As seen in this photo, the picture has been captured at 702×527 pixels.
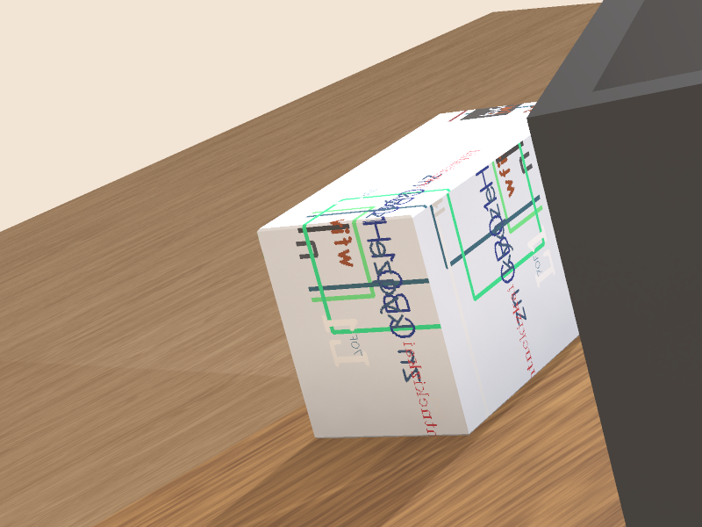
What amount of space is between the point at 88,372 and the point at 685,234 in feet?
12.99

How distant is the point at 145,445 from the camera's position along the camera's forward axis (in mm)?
3726

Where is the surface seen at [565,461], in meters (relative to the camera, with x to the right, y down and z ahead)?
(0.066, 0.061, 0.651)

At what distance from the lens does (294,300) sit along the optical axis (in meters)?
0.71

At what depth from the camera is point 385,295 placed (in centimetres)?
69.0

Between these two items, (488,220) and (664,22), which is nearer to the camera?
(664,22)

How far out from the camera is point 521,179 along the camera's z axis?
732 millimetres

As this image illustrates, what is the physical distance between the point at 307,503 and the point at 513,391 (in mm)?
88

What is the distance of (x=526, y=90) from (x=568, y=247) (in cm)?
541.3

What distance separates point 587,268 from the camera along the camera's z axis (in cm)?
34.3

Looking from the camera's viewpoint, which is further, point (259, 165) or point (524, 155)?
point (259, 165)

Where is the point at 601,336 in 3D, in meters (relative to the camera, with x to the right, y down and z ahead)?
(0.041, 0.012, 0.346)

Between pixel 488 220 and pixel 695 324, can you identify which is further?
pixel 488 220

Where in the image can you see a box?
[423,281]

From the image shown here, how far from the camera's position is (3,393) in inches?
167.71

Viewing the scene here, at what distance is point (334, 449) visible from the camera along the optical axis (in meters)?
0.71

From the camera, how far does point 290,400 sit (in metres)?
3.75

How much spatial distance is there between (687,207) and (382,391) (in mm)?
376
